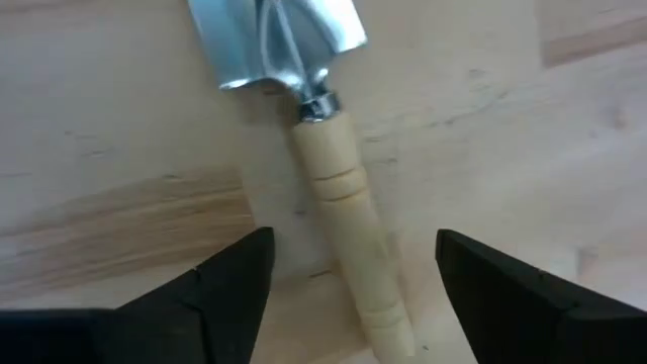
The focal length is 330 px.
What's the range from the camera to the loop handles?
I can't see the loop handles here.

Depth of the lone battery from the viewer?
I don't see the lone battery anywhere in the frame.

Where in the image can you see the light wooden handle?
(x=348, y=233)

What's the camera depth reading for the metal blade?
The metal blade is at a depth of 10.1cm.

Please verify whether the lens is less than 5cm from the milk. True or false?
I can't tell, because I don't see any milk.

